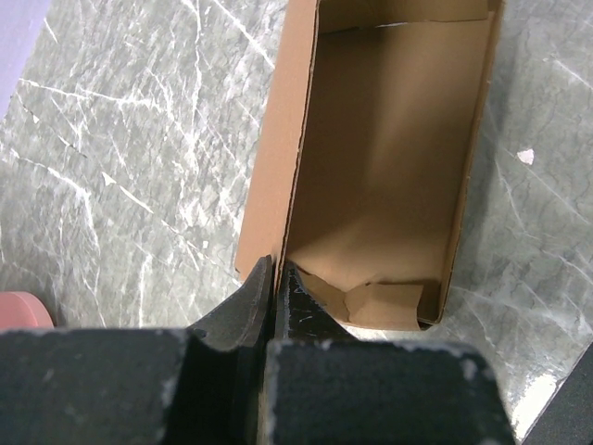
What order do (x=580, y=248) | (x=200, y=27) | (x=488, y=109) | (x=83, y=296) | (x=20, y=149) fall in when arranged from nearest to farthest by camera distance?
(x=580, y=248), (x=488, y=109), (x=200, y=27), (x=83, y=296), (x=20, y=149)

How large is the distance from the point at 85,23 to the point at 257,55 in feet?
0.963

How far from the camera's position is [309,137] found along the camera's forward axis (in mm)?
270

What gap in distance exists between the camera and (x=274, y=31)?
0.313m

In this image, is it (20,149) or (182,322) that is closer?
(182,322)

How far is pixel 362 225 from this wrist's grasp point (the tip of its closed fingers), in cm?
11.0

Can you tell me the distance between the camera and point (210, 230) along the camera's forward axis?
0.314 meters

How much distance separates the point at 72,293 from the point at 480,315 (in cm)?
39.9

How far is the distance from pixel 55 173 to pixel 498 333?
493mm

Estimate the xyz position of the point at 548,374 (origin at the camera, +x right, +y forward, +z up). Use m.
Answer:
(0.136, 0.192, -0.080)

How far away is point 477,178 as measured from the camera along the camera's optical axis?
221 mm

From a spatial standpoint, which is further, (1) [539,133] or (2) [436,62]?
(2) [436,62]

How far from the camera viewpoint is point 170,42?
37.4cm

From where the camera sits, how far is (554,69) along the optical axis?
0.686ft

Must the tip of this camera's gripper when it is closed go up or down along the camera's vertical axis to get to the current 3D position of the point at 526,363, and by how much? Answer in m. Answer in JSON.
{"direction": "down", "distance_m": 0.059}

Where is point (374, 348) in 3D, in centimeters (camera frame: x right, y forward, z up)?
(0.7, 3.3, -1.1)

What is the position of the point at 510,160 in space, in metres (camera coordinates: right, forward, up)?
(0.128, 0.213, 0.038)

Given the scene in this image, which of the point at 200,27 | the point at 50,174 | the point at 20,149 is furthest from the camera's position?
the point at 20,149

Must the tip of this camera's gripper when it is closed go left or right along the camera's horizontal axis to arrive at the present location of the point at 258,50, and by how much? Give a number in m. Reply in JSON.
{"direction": "left", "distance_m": 0.027}

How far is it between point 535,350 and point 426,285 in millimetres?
65

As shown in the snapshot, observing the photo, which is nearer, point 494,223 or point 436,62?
point 494,223

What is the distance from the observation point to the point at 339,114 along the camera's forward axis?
0.262 meters

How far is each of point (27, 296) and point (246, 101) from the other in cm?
32.7

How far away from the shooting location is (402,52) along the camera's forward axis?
0.247 m

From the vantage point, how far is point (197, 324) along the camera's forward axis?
3.25 inches

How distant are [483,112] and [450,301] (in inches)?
4.67

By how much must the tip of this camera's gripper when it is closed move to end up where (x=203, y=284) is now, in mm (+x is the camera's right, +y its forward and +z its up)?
(-73, 161, -33)
